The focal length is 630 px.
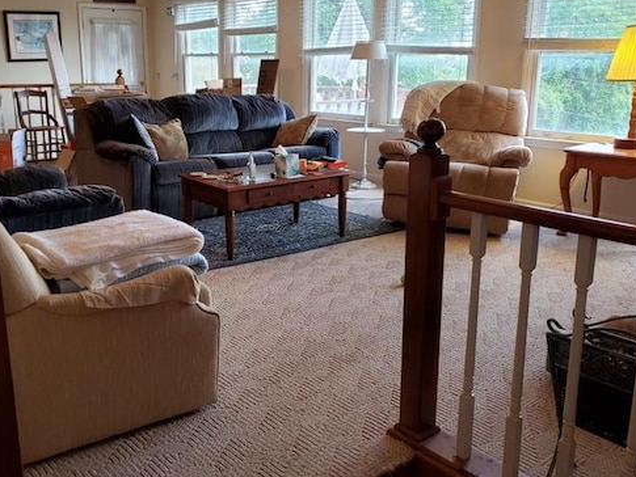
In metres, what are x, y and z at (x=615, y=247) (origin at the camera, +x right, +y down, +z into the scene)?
(2.01, 0.05, 4.39)

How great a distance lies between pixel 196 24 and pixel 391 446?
7.97 meters

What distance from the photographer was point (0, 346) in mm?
1236

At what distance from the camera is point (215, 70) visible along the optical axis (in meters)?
8.83

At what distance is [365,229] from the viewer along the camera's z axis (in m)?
4.70

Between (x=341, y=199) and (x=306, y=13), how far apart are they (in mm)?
3468

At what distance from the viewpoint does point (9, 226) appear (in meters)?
2.99

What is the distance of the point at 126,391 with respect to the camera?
203cm

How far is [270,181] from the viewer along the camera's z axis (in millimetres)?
4038

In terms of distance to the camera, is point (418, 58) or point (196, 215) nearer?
point (196, 215)

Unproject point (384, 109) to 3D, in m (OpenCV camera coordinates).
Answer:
(0.69, -1.33, 6.50)

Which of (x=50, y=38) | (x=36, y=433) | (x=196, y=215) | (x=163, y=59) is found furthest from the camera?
(x=163, y=59)

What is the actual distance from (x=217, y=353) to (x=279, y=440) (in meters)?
0.38

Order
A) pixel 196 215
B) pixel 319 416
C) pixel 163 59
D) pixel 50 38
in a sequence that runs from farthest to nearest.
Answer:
pixel 163 59 → pixel 50 38 → pixel 196 215 → pixel 319 416

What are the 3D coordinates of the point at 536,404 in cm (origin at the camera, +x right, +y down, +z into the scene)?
(81, 61, 240)

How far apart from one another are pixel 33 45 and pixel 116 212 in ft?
21.6

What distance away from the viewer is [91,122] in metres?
4.88

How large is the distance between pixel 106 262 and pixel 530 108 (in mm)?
4186

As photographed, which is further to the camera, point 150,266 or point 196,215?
point 196,215

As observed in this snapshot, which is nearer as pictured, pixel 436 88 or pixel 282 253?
pixel 282 253

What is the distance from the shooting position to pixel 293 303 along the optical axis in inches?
129

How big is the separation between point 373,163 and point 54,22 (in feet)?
17.6

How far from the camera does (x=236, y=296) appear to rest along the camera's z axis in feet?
10.9
